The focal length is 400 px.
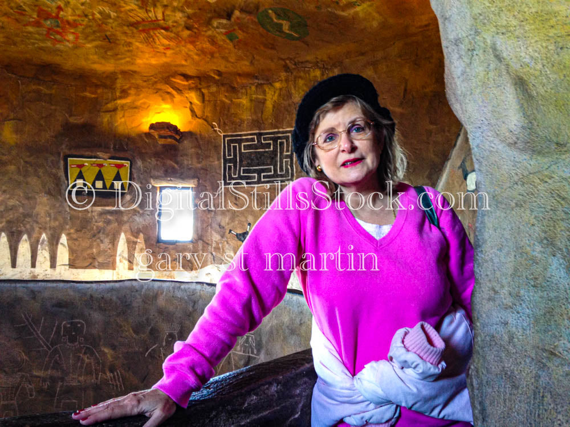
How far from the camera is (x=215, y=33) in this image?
12.2 ft

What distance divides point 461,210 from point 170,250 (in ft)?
9.94

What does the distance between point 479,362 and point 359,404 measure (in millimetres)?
247

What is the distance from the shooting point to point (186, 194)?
4559 mm

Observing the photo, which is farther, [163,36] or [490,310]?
[163,36]

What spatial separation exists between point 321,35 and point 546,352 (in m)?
3.64

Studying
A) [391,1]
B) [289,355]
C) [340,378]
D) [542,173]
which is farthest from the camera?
[391,1]

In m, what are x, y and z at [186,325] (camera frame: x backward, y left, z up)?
(-4.11, 1.01, -1.15)

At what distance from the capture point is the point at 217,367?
163 inches

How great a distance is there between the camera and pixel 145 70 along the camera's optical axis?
450 cm

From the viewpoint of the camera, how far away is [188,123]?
14.9ft

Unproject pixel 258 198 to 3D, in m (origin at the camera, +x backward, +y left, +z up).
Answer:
(-4.30, 0.28, 0.16)

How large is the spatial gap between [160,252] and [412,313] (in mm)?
4068

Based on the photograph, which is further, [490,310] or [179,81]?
[179,81]

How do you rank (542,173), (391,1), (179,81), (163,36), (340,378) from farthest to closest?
(179,81), (163,36), (391,1), (340,378), (542,173)

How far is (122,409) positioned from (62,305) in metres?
3.87

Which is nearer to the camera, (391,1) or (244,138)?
(391,1)

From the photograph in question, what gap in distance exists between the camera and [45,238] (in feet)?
14.1

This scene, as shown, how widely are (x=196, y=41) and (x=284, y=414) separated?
3654 millimetres

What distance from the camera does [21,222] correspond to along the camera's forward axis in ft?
13.9

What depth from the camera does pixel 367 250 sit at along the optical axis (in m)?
0.83

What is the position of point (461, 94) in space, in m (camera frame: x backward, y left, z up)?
(-0.66, -0.29, 0.19)

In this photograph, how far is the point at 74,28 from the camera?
370cm
